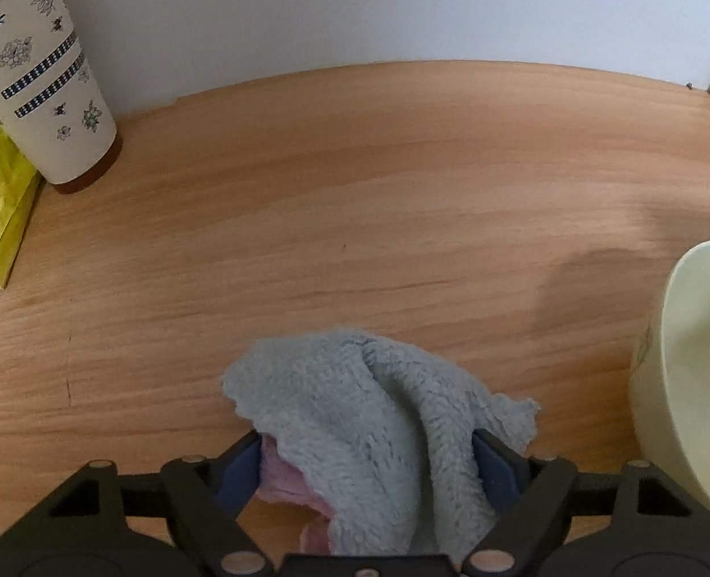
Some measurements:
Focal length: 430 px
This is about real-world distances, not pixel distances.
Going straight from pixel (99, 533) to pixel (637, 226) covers 276 millimetres.
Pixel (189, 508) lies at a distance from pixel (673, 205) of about 299 millimetres.
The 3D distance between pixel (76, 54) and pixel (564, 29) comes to 337 millimetres.
